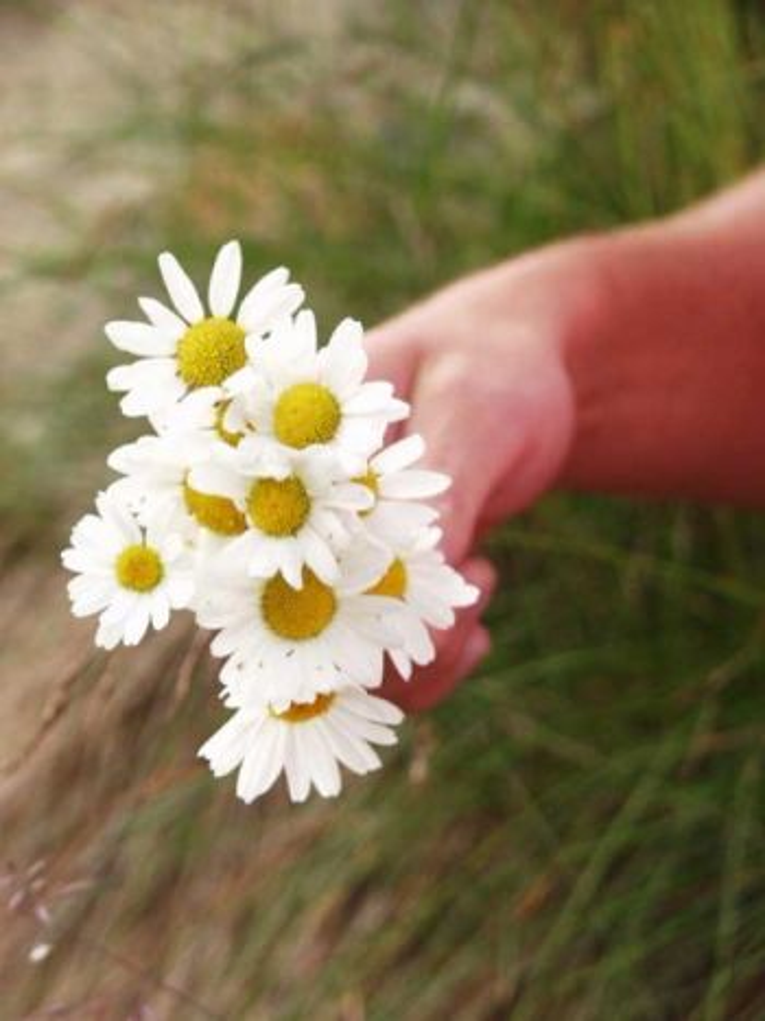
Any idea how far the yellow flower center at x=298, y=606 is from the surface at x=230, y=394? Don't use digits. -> Five centimetres.
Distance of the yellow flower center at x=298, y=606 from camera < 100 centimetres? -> Yes.
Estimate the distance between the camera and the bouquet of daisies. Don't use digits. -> Fifty-eight centimetres.
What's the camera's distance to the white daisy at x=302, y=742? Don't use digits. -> Sixty-three centimetres.
